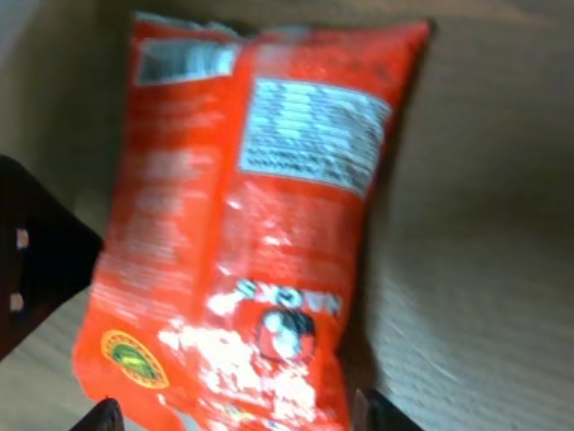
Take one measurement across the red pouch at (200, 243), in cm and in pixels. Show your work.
Actual size ≈ 8.7 cm
Opposite edges: (110, 227), (354, 272)
Apparent size = √((354 - 110)² + (272 - 227)²) = 248 px
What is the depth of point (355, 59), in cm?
15.0
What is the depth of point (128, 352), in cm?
17.2
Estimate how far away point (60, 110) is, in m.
0.233
